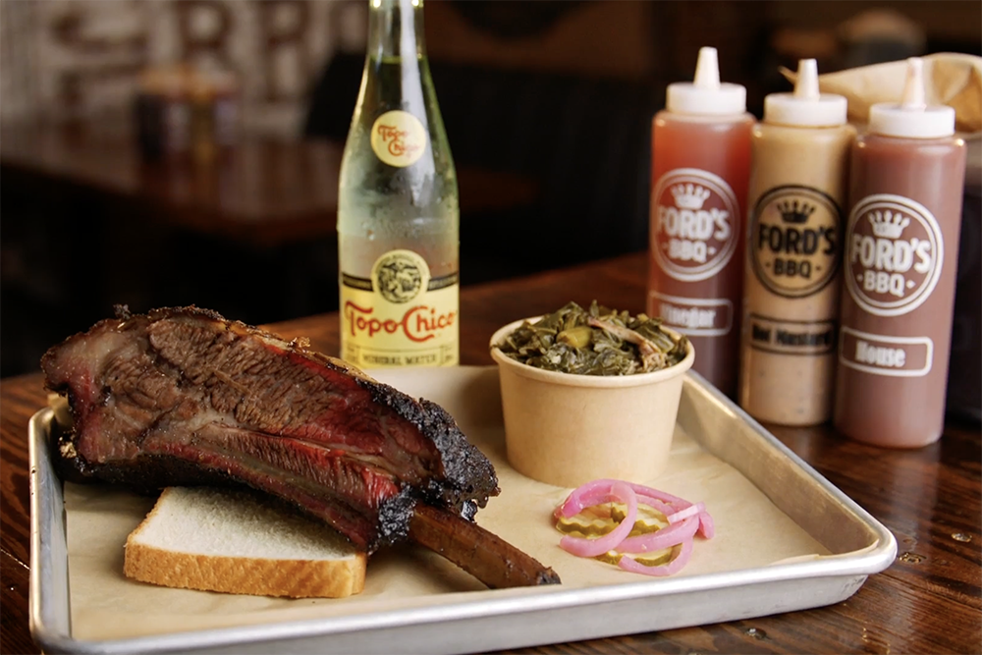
Can u tell how long the red sauce bottle at (900, 271) is
Measure in centimeters. A rough figure will do. Answer in JSON.
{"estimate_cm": 20}
What's the distance to the red sauce bottle at (900, 271) from the camera position? Measure in centimeters. A rough figure will do. Answer in JSON.
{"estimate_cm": 89}
Give me the range from the camera to the mustard sauce bottle at (794, 253). Measure in centimeters. A rough figure will do. Answer in JSON.
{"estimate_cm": 93}
12 cm wide hole, the mustard sauce bottle at (794, 253) pass or not
Answer in JSON.
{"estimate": true}
Longest visible extent of the mustard sauce bottle at (794, 253)? Measure in centimeters. A rough figure will do. Answer in JSON.
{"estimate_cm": 19}
Please estimate the real-world length of the slice of white bread at (240, 548), taking its longest visible dimension. Measure in centimeters. A rough figure will do. Answer in JSON.
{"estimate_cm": 10}
open gripper how much for the red sauce bottle at (900, 271)? Measure in centimeters. A rough figure will do. Answer in JSON.
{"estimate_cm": 6}
Measure the straight-line distance from the slice of white bread at (240, 548) to the mustard sauce bottle at (794, 253). Measure in centimeters. A rough figure will do. Answer in JSON.
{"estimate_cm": 35}
